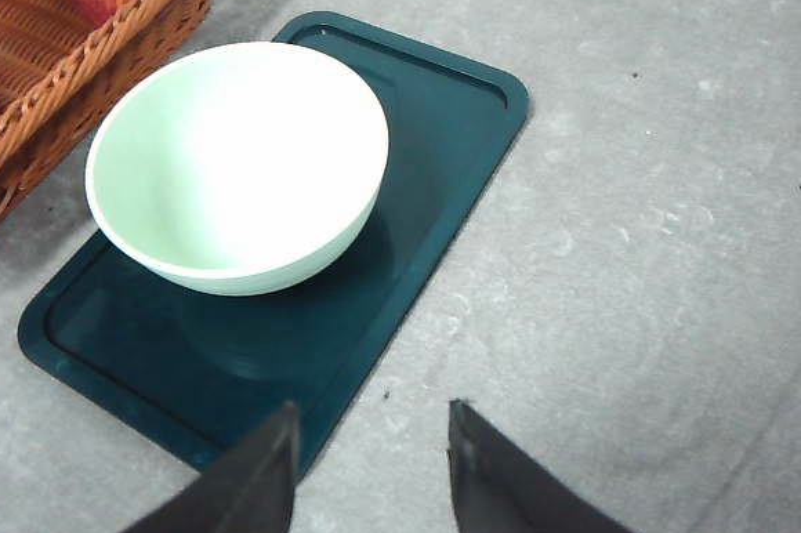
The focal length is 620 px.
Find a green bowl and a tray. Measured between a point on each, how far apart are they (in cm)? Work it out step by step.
Green bowl: pixel (238, 166), depth ~ 32.6 cm
Tray: pixel (442, 151), depth ~ 34.2 cm
Gap across the image ~ 10.9 cm
Depth gap = 34.2 - 32.6 = 1.6 cm
Straight-line distance = sqrt(gap across the image**2 + depth gap**2) = sqrt(10.9**2 + 1.6**2) = 11.0 cm
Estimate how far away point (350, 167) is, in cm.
30.2
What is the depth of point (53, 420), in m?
0.285
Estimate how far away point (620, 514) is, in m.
0.251
